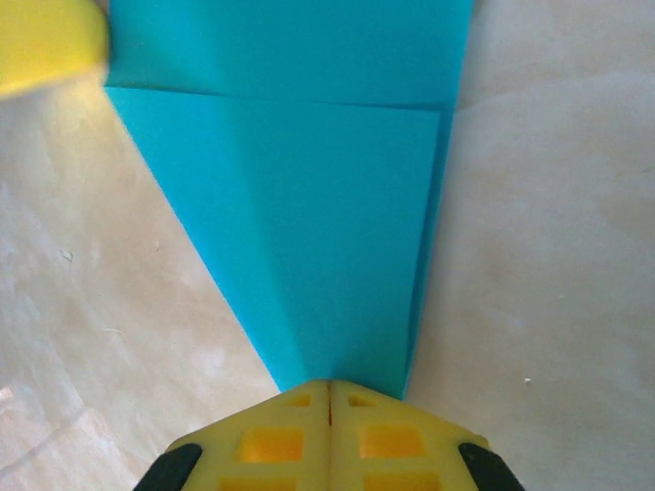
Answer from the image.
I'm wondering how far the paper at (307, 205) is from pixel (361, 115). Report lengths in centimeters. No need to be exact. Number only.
2
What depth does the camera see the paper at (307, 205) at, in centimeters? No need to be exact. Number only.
9
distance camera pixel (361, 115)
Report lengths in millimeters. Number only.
79
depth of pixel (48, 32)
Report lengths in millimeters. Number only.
93
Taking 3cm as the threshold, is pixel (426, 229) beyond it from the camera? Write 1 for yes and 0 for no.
1
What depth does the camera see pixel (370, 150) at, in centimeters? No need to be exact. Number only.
8
